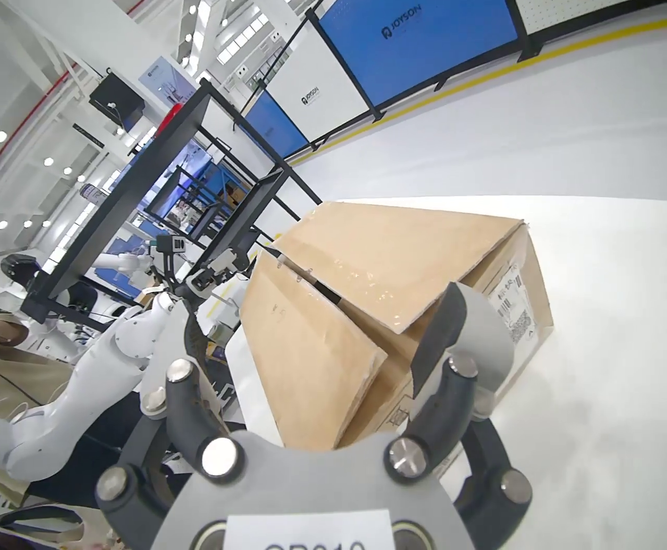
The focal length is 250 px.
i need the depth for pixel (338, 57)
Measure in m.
2.462 meters.
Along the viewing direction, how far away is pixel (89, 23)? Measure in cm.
214.8 centimeters.
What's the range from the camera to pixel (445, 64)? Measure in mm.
2019 millimeters.
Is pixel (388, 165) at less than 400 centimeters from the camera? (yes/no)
Yes.
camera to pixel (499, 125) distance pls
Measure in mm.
1427 millimeters.
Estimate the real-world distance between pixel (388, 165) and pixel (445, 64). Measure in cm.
101.6 centimeters.
